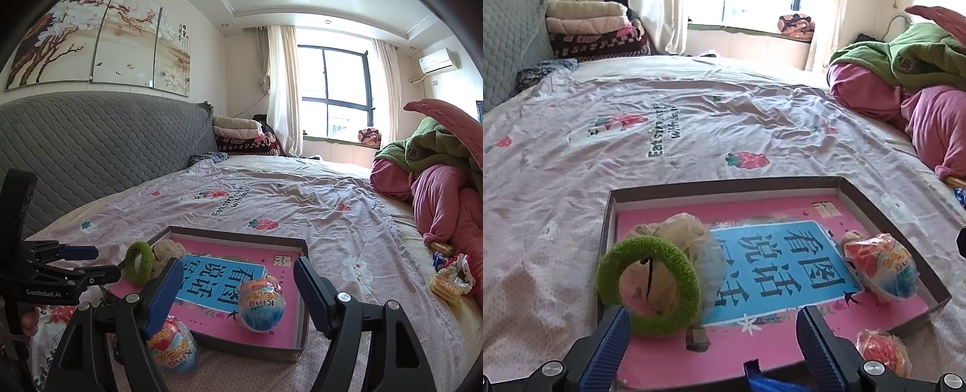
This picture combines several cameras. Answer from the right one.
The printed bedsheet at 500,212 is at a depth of eleven inches.
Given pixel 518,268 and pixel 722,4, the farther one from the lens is pixel 722,4.
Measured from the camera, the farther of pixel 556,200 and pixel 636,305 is pixel 556,200.
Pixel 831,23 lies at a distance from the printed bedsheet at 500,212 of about one hundred twenty-three inches.
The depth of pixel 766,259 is eleven inches.
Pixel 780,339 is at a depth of eight inches.
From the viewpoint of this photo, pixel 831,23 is ninety-six inches away.
